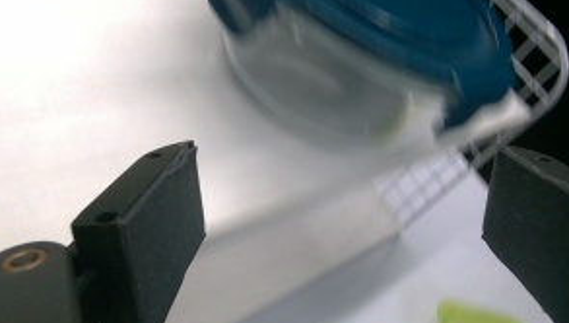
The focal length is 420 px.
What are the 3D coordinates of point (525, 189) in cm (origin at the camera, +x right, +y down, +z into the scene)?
(5.3, 0.6, 8.9)

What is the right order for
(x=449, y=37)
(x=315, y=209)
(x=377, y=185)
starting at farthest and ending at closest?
(x=377, y=185) > (x=315, y=209) > (x=449, y=37)

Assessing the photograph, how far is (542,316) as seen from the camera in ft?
1.596

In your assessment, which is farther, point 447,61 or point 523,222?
point 447,61

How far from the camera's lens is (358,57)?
0.508ft

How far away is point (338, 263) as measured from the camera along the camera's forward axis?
40.5cm

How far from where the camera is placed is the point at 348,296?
0.401 m

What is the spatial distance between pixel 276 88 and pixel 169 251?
0.116 meters

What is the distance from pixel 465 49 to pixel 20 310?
0.582 feet

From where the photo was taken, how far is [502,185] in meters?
0.097

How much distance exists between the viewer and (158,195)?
8.5 cm

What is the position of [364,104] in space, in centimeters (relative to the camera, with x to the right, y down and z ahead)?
(3.5, -2.5, 18.4)

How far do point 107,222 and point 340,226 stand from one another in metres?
0.377

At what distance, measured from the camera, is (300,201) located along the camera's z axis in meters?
0.197

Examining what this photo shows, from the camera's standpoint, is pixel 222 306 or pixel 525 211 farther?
pixel 222 306

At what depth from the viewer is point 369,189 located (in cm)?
48.4

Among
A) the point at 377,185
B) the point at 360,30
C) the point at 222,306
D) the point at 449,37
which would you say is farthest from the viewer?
the point at 377,185

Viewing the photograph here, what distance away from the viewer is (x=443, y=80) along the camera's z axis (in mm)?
159

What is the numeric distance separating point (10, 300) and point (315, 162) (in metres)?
0.158

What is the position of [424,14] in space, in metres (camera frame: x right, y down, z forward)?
(0.061, -0.064, 0.181)

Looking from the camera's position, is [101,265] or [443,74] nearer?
[101,265]

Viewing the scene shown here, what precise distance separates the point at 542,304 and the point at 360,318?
330 millimetres

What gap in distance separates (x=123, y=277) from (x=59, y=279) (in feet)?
0.034
